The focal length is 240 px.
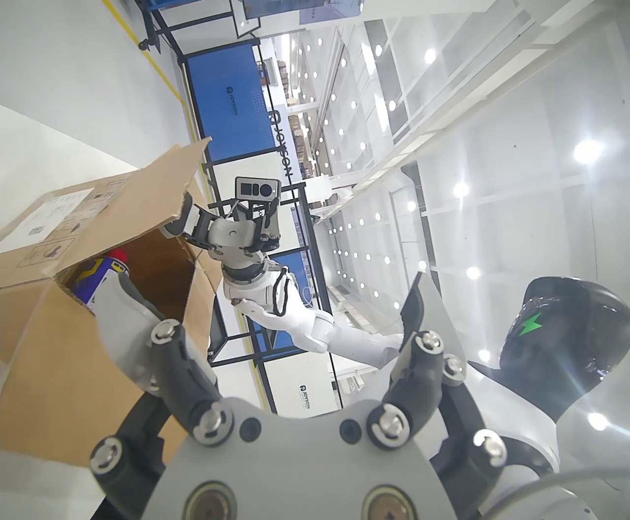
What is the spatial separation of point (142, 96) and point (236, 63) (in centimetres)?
169.7

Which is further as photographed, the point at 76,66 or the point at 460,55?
the point at 460,55

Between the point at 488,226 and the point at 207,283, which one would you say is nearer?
the point at 207,283

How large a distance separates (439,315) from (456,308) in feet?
19.010

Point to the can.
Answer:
(105, 276)

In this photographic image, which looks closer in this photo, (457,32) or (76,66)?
(76,66)

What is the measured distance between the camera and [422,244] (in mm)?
5173

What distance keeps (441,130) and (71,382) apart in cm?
559.7

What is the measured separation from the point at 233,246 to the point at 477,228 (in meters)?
5.231

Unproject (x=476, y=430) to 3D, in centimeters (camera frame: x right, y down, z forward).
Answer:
(5.1, 4.8, 6.5)

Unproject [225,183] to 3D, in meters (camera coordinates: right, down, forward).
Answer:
(-1.007, -1.073, 3.121)

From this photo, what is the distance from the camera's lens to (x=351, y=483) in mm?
49

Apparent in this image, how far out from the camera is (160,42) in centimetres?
232.4

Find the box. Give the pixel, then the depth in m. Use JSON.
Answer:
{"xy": [73, 208], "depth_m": 0.270}

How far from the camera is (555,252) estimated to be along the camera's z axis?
336.4 centimetres

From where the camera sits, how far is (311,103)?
17.455ft

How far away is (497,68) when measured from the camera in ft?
10.691

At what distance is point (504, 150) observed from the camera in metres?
3.687

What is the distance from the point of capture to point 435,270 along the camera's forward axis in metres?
5.068
